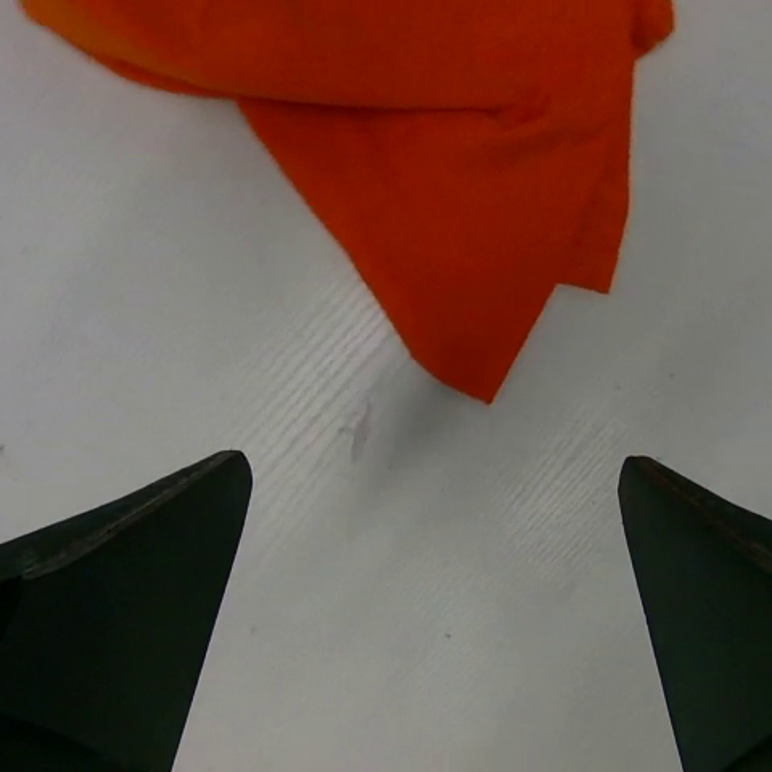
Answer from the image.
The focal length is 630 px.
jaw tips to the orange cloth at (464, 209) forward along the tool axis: 15 cm.
